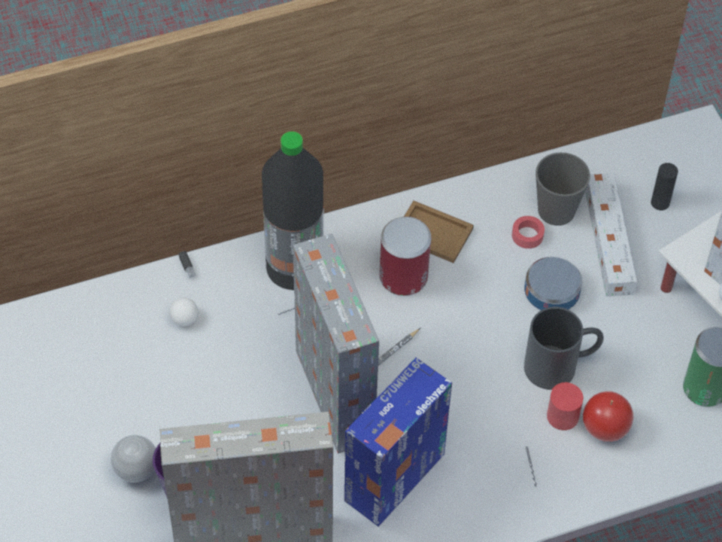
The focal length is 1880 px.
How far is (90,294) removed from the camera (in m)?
2.825

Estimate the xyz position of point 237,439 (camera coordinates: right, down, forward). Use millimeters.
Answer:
(-156, 211, 2361)

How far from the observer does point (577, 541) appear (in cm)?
353.3

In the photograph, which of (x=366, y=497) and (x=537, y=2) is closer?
(x=366, y=497)

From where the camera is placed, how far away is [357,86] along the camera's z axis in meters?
2.930

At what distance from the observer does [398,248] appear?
2.747m

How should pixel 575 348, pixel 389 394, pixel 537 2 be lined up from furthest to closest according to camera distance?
pixel 537 2 > pixel 575 348 > pixel 389 394

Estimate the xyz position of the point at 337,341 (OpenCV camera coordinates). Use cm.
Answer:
(-3.1, 9.2, 246.1)

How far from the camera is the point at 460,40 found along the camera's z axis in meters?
2.928

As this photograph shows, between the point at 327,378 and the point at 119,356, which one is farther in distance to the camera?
the point at 119,356

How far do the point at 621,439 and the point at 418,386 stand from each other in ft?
1.195

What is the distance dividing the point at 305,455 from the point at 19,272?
2.743 ft

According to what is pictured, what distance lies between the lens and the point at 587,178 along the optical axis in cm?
284.7

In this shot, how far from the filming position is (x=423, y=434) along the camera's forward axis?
2539 mm

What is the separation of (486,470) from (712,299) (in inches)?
16.37

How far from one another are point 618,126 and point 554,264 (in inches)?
21.13

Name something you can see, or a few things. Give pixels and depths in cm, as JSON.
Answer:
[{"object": "cup", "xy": [560, 187], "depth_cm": 292.1}]

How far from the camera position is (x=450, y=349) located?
278.0 centimetres
